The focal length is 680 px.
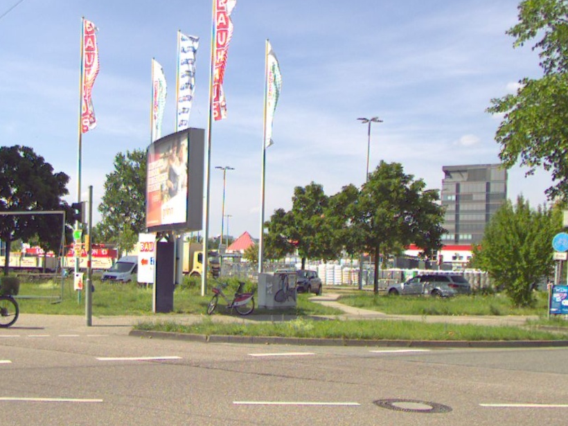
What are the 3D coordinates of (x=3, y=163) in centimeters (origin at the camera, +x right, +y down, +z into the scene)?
(-1721, -306, 3988)

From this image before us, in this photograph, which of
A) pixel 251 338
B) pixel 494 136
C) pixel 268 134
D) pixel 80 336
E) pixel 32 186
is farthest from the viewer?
pixel 32 186

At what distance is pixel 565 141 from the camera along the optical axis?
23708mm

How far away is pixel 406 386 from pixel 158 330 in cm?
736

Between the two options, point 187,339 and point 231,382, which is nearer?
point 231,382

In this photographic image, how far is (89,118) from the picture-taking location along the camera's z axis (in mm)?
28840

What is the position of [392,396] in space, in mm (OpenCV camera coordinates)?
(1283, 2163, 8592)

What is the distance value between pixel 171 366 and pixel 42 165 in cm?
3437

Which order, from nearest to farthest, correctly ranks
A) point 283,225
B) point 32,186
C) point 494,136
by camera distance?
point 494,136 → point 32,186 → point 283,225

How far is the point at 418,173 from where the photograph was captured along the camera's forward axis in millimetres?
39517

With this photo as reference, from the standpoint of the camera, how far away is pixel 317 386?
8.87 m

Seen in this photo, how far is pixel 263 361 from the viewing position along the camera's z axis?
11.2 meters

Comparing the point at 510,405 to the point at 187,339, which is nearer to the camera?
the point at 510,405

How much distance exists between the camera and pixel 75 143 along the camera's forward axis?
2935cm

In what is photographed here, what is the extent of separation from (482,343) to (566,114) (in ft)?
35.9

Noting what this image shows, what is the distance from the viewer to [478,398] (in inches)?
335

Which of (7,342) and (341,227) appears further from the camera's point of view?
(341,227)

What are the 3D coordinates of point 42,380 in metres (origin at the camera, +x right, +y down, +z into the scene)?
(-3.00, 2.01, 8.04)

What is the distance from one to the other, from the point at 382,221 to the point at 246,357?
25510 millimetres

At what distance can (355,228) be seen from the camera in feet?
122

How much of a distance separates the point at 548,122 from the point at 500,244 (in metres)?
9.33

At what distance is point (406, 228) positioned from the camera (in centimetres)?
3728

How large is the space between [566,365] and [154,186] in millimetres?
13116
